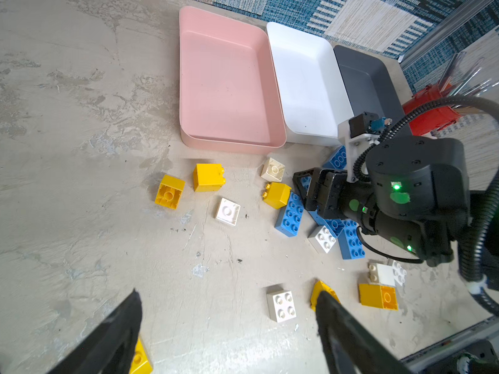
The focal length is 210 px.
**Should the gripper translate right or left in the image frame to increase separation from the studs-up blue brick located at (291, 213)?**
left

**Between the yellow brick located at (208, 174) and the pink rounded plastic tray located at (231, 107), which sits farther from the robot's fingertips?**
pink rounded plastic tray

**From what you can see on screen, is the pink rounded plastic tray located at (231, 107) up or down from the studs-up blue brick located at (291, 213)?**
up

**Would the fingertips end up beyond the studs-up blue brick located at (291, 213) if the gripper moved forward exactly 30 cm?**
Yes

